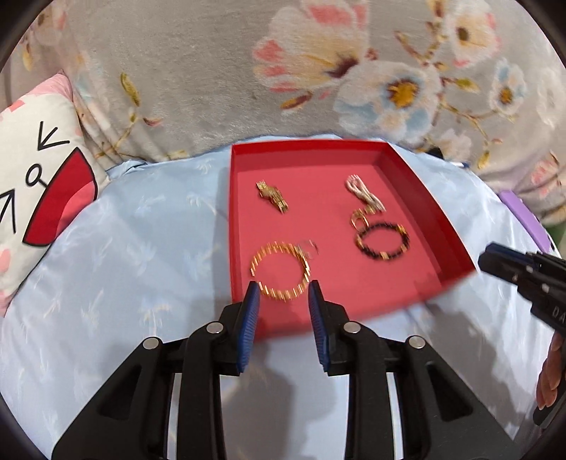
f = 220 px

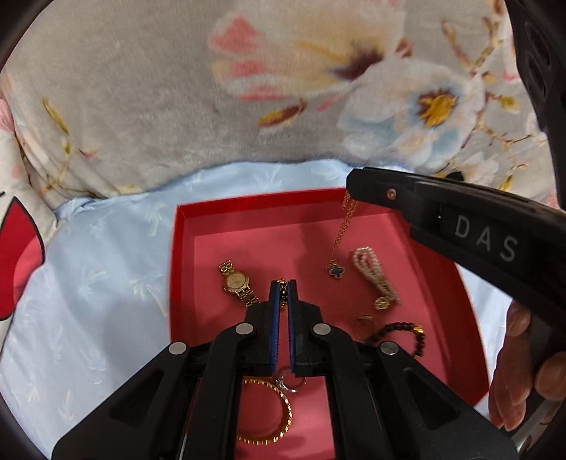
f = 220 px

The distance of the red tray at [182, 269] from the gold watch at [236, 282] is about 4.8 cm.
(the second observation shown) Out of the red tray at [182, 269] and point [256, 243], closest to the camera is the red tray at [182, 269].
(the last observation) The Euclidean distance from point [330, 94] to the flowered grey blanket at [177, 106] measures 16.1 cm.
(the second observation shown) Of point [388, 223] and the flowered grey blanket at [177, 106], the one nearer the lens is the flowered grey blanket at [177, 106].
